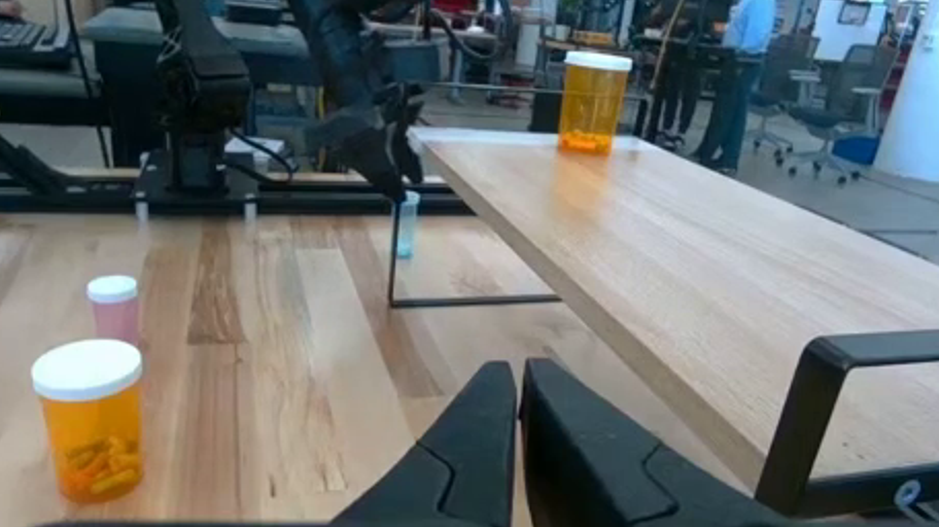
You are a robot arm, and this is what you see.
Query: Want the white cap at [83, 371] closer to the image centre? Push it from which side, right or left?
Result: Left
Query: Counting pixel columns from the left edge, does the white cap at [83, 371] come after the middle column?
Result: No
